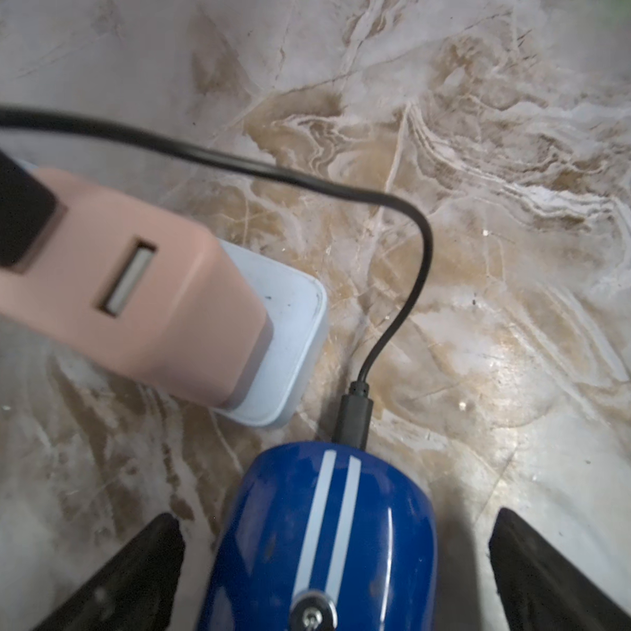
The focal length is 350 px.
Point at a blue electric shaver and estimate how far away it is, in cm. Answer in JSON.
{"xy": [324, 545], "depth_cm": 7.6}
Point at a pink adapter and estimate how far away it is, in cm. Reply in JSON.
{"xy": [122, 295], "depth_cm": 5.4}
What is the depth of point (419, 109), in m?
0.151
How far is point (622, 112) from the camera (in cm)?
14.6
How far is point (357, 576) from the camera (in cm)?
7.4
